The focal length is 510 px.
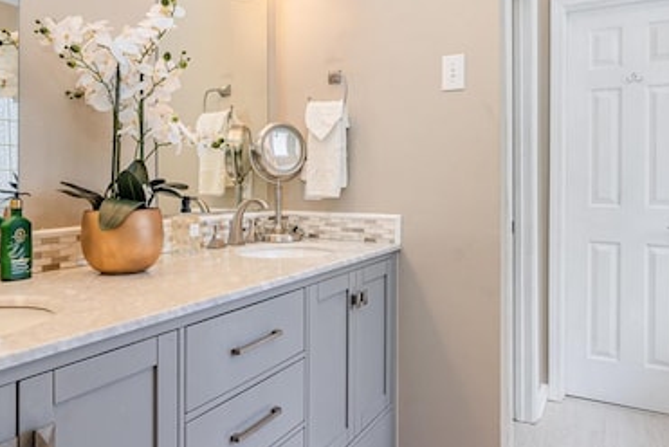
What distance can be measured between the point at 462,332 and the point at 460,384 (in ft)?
0.57

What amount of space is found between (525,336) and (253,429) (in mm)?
1577

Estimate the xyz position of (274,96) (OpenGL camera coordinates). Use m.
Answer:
(-0.25, 0.53, -2.06)

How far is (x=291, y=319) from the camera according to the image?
4.20 ft

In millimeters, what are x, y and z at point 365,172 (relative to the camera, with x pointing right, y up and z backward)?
(107, 194, -1888)

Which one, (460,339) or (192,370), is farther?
(460,339)

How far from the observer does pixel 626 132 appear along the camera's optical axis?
8.29 ft

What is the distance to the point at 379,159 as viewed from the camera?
1.86 metres

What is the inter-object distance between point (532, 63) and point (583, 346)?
1424 millimetres

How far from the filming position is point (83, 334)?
2.49 ft

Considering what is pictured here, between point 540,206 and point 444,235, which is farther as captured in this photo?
point 540,206

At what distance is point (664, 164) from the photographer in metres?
2.47

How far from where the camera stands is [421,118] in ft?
5.79

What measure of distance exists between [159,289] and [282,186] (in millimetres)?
1049

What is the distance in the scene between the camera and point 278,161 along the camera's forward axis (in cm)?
196

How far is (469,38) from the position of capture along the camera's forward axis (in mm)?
1662

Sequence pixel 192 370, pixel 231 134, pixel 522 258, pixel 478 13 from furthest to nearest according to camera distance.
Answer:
1. pixel 522 258
2. pixel 231 134
3. pixel 478 13
4. pixel 192 370

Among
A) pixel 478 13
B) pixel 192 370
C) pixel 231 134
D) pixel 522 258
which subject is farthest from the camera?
pixel 522 258

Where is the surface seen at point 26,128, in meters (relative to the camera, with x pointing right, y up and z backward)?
(-0.77, 0.24, -1.22)

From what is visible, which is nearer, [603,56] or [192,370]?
[192,370]

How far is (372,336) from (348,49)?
1.03 m

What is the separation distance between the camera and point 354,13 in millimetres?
1859

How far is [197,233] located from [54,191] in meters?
0.52
